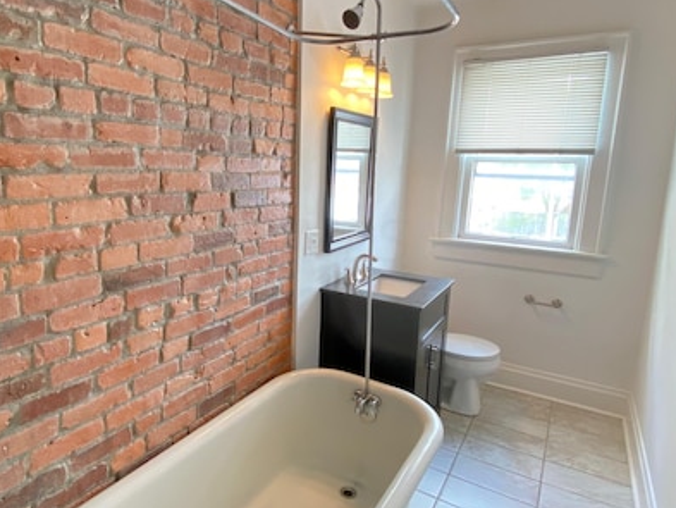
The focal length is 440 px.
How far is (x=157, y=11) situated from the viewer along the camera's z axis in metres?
1.23

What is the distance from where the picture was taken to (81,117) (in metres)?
1.06

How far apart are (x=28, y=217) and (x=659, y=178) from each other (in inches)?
118

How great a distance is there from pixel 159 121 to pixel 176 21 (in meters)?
0.32

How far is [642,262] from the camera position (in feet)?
8.96

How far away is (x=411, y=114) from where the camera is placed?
3.15m

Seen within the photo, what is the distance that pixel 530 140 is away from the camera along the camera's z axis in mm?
2876

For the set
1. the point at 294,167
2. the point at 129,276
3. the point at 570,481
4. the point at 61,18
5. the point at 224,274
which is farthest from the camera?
the point at 570,481

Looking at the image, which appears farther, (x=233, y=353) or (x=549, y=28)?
(x=549, y=28)

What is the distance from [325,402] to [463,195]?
1.82 metres

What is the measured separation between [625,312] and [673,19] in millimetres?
1625

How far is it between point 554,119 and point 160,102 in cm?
241

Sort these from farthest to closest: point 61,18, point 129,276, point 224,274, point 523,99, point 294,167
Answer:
point 523,99 → point 294,167 → point 224,274 → point 129,276 → point 61,18

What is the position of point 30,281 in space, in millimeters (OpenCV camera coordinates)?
(-743, 65, 996)

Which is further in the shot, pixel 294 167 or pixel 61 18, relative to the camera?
pixel 294 167

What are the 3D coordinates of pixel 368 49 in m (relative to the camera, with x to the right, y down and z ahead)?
(0.15, -1.12, 2.38)

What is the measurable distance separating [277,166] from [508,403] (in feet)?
7.27

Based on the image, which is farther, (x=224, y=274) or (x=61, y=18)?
(x=224, y=274)

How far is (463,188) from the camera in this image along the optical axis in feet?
10.3

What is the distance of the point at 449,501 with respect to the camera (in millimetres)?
2125

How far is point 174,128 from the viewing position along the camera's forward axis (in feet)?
4.40

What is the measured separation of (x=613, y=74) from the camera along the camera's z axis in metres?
2.61

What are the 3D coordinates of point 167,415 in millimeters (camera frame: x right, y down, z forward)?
(-584, 543, 1463)
